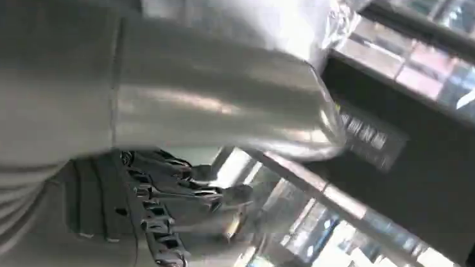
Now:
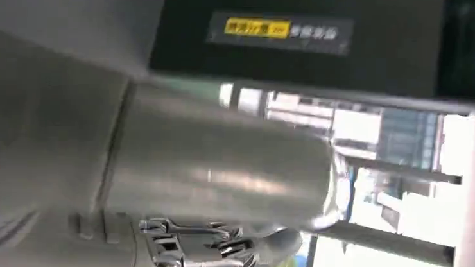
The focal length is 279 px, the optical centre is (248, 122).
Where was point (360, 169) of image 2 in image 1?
[342, 221]
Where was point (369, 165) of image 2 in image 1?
[353, 222]
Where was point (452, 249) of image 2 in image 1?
out of view
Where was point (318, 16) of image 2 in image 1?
[374, 115]
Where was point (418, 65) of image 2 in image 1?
[460, 223]
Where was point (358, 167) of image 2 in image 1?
[341, 219]
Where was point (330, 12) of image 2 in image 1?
[388, 116]
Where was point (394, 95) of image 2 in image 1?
[418, 241]
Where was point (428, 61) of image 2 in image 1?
[473, 223]
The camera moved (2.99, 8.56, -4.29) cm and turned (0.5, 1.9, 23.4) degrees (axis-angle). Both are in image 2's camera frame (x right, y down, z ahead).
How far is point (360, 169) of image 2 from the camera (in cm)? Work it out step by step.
In image 1: (342, 221)
Lens distortion: small
With the camera's turn undone = (342, 221) rotated by (-0.5, -1.9, -23.4) degrees = (364, 179)
Parallax in y = 179 - 169 = 10 px
Pixels from centre = 179 - 122 = 57 px
Depth = (focal length * move down - pixels from centre * move ahead) / parallax = (279 * 8.56 - 57 * (-4.29)) / 10 = (2388.24 - (-244.53)) / 10 = 2632.77 / 10 = 263.3 cm
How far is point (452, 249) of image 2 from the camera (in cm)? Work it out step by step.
In image 1: out of view, so can't triangulate
Depth ~ 223.3 cm
